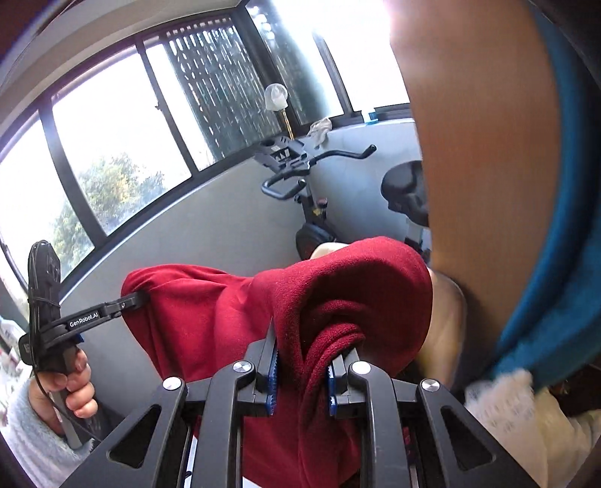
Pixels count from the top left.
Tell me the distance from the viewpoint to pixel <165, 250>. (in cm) Roughly 114 centimeters
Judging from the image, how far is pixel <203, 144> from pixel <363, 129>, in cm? Roughly 89 centimeters
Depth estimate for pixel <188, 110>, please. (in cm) Roughly 100 centimeters
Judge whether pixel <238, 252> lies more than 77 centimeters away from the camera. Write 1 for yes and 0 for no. 1
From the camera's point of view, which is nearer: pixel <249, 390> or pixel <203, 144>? Pixel <249, 390>
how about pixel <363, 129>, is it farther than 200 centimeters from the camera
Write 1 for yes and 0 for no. 0
